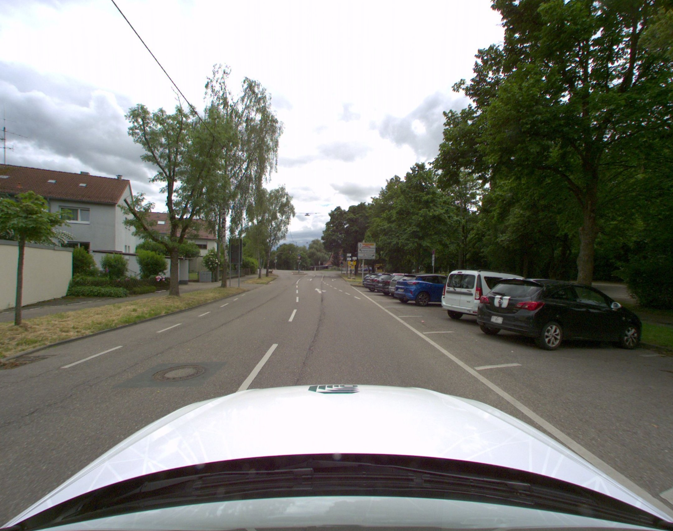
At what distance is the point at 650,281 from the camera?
13266 mm

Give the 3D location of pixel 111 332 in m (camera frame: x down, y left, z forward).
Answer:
(1.86, 6.29, 8.23)

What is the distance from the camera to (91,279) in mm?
16022

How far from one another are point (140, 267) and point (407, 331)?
20.3 metres

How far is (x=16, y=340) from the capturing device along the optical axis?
6.40 m

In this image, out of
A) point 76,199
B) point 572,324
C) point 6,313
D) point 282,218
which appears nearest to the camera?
point 572,324

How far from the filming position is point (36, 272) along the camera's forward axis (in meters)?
12.4

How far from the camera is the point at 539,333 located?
621cm

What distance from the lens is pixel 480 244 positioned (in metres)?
30.5

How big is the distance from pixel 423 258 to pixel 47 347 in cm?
2538

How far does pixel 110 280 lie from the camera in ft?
54.0

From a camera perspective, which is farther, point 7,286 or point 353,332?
point 7,286

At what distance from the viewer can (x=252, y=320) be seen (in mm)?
9807

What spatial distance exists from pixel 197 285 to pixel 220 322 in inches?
747

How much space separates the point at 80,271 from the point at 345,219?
42.7 m

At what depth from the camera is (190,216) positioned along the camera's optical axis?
1549 centimetres

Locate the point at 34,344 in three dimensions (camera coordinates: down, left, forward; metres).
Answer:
(1.72, 6.65, 6.45)

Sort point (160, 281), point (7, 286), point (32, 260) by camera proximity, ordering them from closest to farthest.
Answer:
point (7, 286)
point (32, 260)
point (160, 281)

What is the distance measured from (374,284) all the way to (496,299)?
1471 cm

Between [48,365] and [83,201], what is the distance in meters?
24.9

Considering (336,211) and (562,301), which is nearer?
(562,301)

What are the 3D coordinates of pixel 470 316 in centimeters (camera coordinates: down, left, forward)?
(157, -420, 954)

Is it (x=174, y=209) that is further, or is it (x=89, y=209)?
(x=89, y=209)
